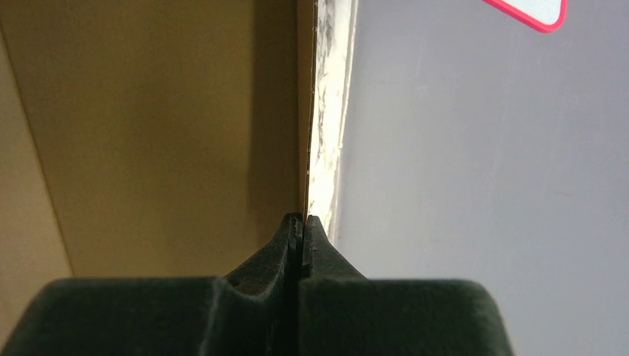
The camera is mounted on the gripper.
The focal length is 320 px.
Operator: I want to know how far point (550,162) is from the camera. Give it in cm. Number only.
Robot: 43.5
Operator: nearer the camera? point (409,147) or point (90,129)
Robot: point (90,129)
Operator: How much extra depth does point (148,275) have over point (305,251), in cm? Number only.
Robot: 7.8
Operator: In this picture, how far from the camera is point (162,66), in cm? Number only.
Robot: 14.6
